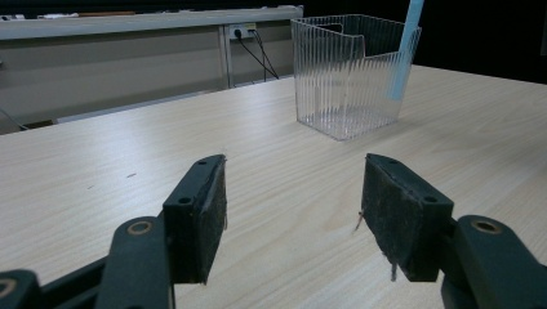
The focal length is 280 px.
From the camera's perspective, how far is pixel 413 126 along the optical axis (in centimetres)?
32.8

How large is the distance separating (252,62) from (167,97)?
1.762 feet

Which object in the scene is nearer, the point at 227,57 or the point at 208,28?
the point at 208,28

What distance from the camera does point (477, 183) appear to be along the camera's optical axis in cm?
22.6

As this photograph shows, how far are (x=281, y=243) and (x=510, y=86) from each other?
1.667ft

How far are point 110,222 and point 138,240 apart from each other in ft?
0.520

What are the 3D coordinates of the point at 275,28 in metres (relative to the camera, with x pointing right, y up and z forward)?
(0.010, 0.746, 1.654)

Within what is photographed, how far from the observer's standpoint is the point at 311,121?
32.6 cm

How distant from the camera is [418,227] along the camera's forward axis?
0.071 metres

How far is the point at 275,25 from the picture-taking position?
1.643 meters

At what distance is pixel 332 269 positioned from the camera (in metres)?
0.157

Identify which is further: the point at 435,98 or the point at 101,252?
the point at 435,98

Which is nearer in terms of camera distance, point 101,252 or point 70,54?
point 101,252

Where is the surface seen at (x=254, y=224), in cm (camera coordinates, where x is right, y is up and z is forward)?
(-1.3, -4.8, 19.0)

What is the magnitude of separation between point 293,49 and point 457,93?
298 mm

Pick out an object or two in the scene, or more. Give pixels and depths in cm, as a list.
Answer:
- blue handle [405, 50]: 28.8 cm
- box [345, 77]: 26.2 cm

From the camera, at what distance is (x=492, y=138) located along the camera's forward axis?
296 millimetres

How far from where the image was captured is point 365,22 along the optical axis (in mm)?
338
